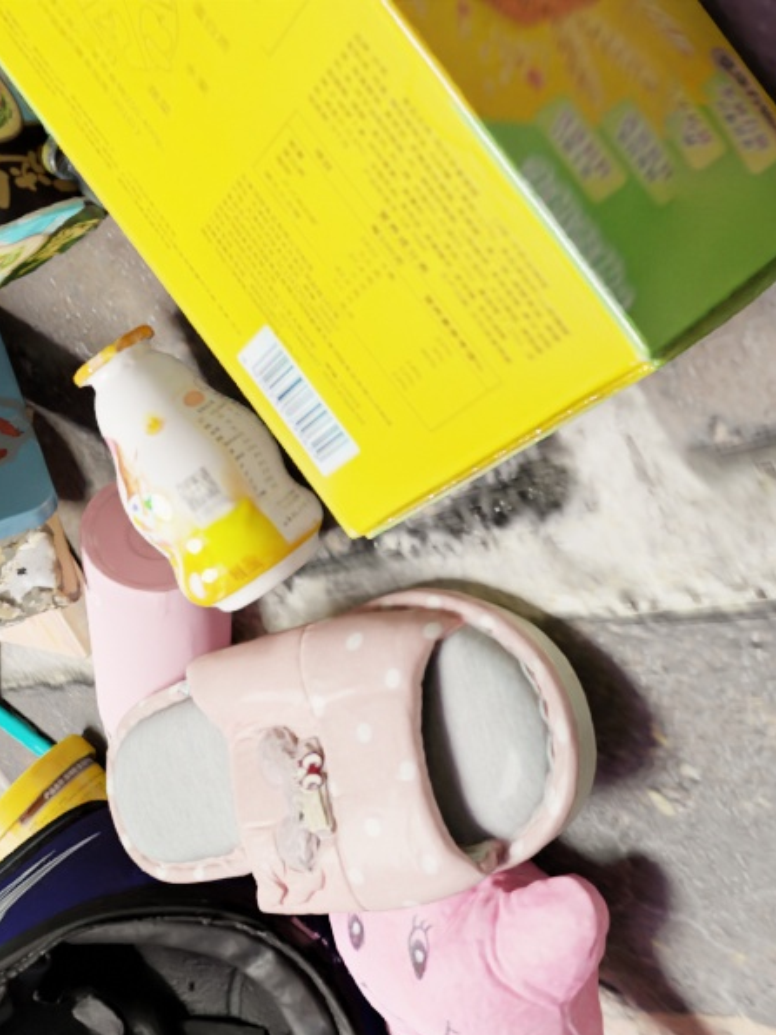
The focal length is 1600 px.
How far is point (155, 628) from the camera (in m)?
0.721
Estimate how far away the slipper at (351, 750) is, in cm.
62.1
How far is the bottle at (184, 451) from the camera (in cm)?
60.5
